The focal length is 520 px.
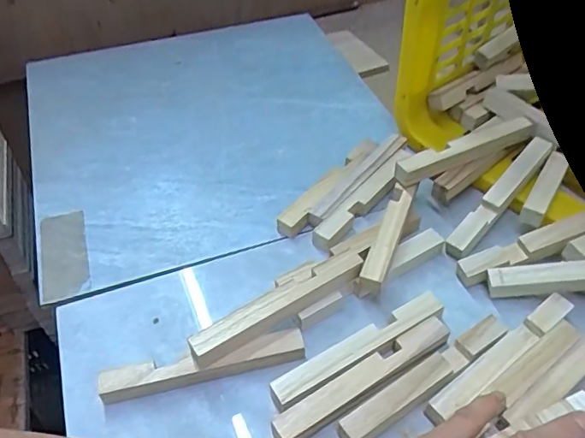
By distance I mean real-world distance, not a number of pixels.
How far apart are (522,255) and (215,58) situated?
1.533 feet

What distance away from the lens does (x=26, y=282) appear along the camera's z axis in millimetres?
595

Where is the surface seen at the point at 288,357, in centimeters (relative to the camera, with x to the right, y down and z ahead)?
(-0.3, 10.4, 39.6)

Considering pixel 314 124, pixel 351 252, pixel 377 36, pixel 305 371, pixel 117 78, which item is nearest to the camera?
pixel 305 371

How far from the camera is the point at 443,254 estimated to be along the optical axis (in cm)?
47.1

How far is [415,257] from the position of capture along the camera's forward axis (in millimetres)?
455

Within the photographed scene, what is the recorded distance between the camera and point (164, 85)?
2.177 feet

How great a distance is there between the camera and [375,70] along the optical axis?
2.316 ft

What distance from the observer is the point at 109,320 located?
1.416 feet

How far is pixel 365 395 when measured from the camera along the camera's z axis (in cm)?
36.8

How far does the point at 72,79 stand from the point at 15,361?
388 millimetres

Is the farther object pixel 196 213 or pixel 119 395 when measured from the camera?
pixel 196 213

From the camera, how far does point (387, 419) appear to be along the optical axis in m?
0.354

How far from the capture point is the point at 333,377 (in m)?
0.376

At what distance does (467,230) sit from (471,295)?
2.33 inches

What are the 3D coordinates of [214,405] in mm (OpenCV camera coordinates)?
(-58, 138, 386)

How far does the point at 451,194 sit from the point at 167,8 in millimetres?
509

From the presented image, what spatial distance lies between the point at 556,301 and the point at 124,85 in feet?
1.899

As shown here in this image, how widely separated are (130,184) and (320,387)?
299mm

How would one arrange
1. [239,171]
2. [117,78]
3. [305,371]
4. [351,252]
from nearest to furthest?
[305,371] → [351,252] → [239,171] → [117,78]

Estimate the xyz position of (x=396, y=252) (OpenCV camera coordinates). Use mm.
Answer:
(89, 29, 451)

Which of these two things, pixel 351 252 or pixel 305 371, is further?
pixel 351 252
